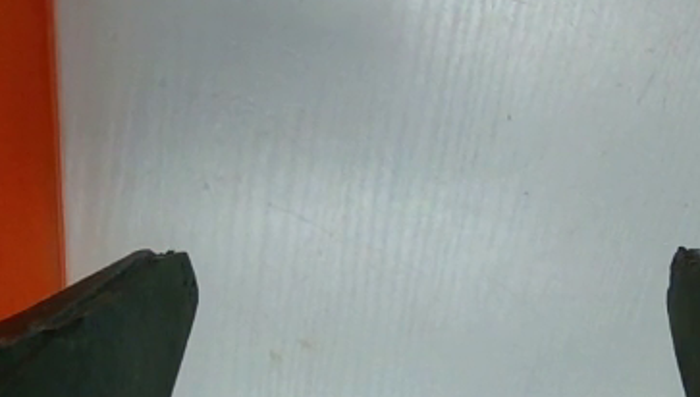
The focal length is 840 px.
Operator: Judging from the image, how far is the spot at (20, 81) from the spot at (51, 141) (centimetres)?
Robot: 1.9 cm.
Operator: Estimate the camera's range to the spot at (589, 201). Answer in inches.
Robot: 11.1 in.
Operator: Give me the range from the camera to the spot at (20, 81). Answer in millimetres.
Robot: 247 mm.
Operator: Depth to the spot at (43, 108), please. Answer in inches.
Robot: 9.9 in.
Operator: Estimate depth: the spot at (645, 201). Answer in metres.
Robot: 0.285 m.
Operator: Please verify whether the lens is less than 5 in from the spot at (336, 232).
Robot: No.
